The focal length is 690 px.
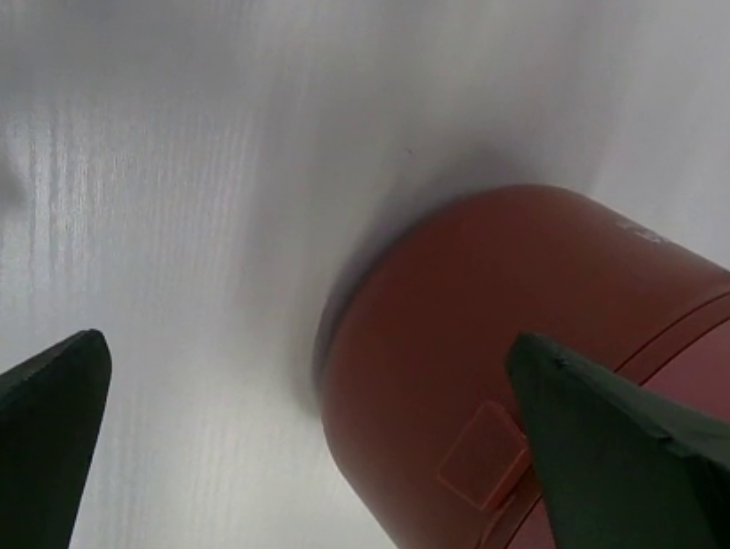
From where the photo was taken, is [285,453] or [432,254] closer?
[432,254]

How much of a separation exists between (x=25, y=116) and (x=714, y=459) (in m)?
0.146

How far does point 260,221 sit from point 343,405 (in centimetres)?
6.8

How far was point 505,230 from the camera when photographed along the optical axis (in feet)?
0.708

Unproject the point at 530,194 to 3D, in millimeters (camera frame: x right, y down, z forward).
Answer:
(55, -27, 235)

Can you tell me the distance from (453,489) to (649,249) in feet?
0.288

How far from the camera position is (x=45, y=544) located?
4.41 inches

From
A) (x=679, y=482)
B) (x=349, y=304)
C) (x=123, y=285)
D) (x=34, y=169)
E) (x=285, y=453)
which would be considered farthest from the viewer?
(x=285, y=453)

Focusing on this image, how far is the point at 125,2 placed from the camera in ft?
0.491

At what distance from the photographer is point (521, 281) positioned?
20.0 cm

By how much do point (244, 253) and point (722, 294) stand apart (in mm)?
130

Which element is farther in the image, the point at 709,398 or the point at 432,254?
the point at 432,254

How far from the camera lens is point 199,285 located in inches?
8.01

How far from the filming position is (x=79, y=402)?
127 millimetres

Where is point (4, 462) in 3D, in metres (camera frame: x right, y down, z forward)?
(-0.052, 0.027, 0.096)

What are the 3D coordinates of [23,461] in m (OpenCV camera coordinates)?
(-0.052, 0.029, 0.103)

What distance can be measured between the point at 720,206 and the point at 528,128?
0.606 feet

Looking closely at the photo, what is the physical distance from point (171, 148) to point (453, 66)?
3.71 inches

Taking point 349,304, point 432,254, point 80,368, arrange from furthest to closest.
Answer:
point 349,304 > point 432,254 > point 80,368

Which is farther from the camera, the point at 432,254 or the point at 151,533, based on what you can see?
the point at 151,533

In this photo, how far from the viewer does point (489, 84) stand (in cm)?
23.1

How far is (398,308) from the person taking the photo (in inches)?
8.50

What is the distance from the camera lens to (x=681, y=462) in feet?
0.277
